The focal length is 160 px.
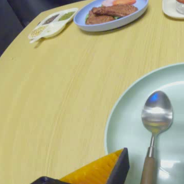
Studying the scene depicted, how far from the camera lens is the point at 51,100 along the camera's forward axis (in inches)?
11.29

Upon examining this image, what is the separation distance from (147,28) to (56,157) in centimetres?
32.0

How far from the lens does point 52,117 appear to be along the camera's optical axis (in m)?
0.265

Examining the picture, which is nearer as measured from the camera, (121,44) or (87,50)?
(121,44)

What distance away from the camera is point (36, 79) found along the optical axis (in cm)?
34.5

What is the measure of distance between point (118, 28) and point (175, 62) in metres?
0.176

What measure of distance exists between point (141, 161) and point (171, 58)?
18.3cm

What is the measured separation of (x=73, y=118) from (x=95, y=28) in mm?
220

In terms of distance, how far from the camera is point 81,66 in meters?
0.307

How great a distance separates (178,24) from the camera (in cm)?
28.1

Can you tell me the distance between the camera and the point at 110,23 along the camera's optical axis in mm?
314

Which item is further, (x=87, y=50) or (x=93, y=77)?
(x=87, y=50)

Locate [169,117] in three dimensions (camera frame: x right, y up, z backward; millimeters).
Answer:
(86, -35, -172)

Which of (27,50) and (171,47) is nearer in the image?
(171,47)

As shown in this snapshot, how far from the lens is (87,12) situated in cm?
41.4

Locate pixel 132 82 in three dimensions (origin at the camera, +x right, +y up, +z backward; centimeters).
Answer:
(5.9, 1.7, -23.8)

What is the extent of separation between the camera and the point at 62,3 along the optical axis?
0.696 m
